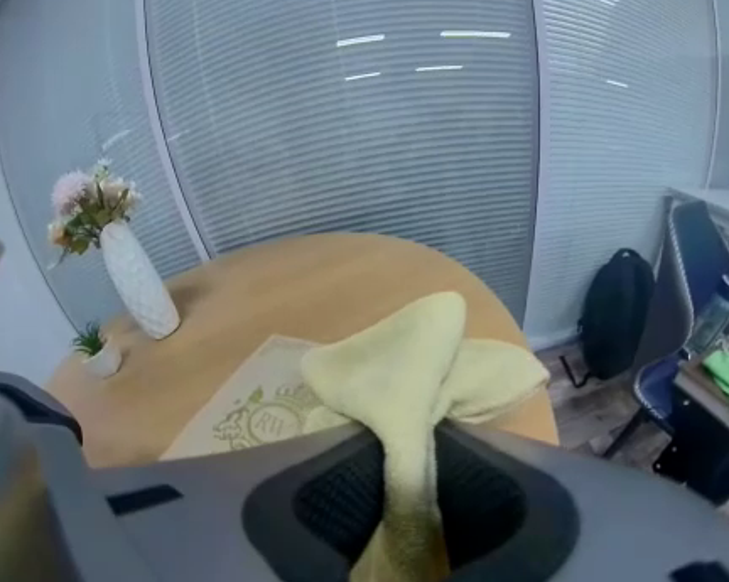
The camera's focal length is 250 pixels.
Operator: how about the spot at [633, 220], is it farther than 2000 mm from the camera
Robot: No.
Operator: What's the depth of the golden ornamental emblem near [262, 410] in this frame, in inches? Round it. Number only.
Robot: 7
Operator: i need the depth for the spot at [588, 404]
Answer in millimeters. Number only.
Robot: 718
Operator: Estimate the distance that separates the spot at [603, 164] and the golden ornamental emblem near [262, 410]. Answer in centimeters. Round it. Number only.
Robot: 110
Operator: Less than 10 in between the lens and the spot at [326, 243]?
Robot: No.
